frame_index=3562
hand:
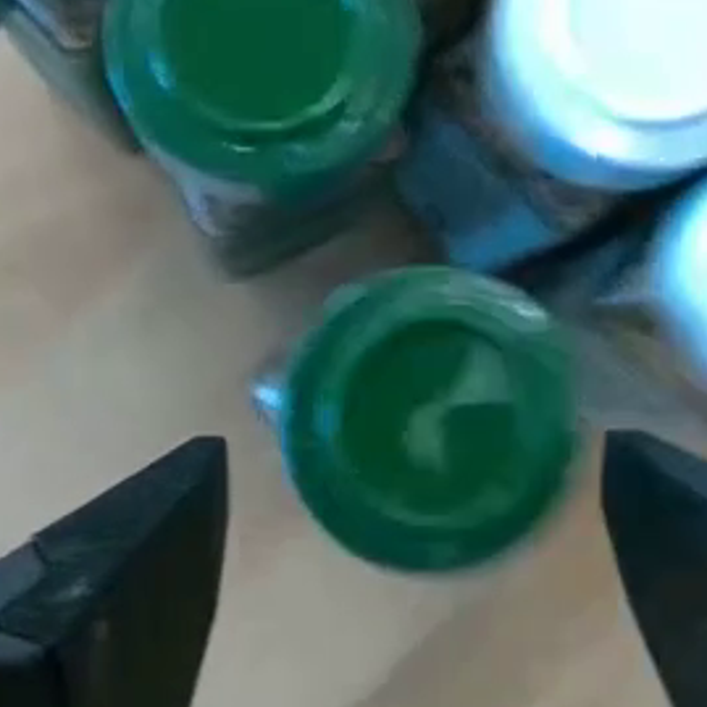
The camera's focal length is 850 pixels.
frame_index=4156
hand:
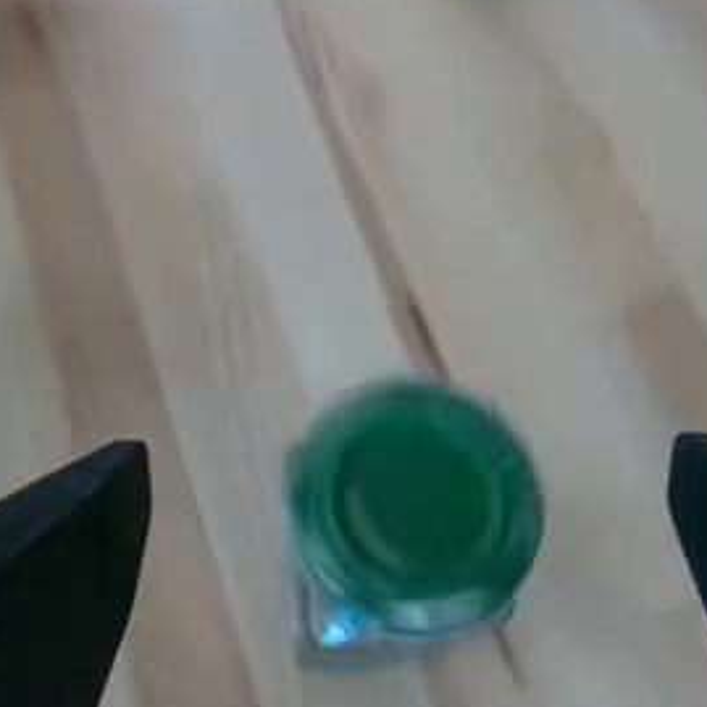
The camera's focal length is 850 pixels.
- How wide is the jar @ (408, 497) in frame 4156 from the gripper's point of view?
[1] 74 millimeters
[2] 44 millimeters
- [2]
